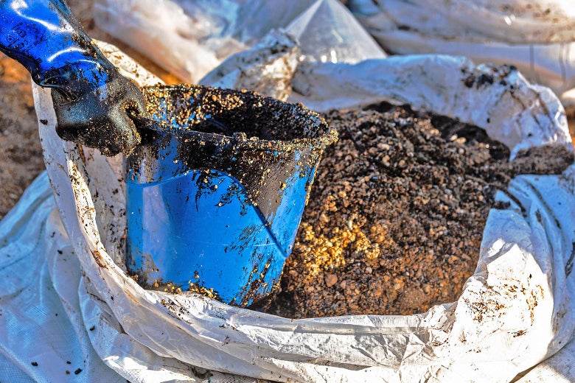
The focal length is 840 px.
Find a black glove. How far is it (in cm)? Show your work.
Location: (102, 116)
Opposite edges: (57, 119), (145, 113)
Span in pixels = √((145 - 57)² + (119 - 113)²) = 88 px
True span ≈ 11.5 cm
Depth = focal length × true span / span in pixels = 840 × 11.5 / 88 = 109.8 cm
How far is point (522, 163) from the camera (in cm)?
153.3
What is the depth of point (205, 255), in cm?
121.2
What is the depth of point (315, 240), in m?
1.345
